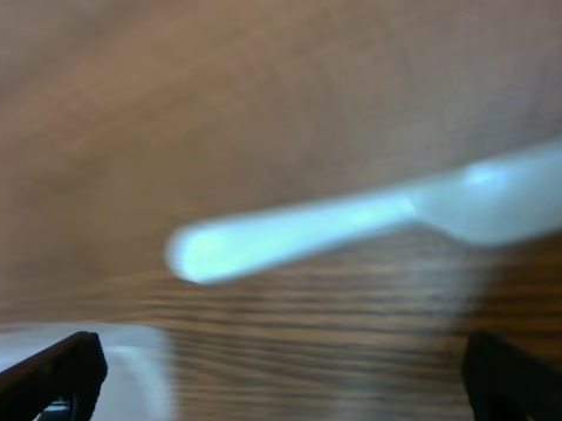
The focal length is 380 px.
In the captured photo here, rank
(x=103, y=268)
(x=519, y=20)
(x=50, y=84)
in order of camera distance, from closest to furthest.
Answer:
(x=519, y=20)
(x=103, y=268)
(x=50, y=84)

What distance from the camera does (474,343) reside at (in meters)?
0.090

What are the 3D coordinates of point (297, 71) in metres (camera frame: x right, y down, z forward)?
(0.006, -0.052, 0.142)

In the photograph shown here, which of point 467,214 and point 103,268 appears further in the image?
point 103,268

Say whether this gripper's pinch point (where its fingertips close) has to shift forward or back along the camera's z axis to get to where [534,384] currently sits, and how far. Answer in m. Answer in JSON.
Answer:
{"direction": "back", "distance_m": 0.026}

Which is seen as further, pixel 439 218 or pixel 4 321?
pixel 4 321

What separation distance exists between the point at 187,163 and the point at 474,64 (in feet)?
0.370

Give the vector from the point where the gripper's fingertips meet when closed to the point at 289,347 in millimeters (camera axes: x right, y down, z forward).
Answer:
(4, 15, 42)

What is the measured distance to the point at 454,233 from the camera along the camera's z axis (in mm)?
115

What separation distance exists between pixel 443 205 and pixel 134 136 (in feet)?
0.454

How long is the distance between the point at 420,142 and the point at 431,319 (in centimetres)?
5.6

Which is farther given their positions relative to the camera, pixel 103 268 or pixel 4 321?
pixel 4 321

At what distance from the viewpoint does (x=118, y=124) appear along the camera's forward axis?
0.603 feet

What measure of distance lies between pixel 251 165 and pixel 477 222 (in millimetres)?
82

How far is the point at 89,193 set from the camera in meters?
0.190

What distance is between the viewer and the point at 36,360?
7.5cm

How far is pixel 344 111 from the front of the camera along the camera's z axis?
0.437 ft

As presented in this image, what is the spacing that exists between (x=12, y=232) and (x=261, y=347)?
171 millimetres

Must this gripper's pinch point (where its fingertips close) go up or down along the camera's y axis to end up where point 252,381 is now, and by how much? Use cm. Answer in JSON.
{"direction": "down", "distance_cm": 3.0}

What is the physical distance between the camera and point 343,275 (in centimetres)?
13.0

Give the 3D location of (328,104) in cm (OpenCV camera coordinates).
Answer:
(1.7, -3.8, 13.6)

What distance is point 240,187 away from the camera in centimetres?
15.0

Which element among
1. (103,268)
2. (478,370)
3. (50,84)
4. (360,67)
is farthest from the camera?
(50,84)

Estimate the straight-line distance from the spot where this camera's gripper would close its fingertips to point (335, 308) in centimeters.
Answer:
4.1

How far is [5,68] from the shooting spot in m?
0.225

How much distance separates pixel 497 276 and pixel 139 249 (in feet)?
0.464

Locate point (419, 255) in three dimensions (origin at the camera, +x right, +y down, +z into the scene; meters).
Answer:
(0.044, 0.014, 0.119)
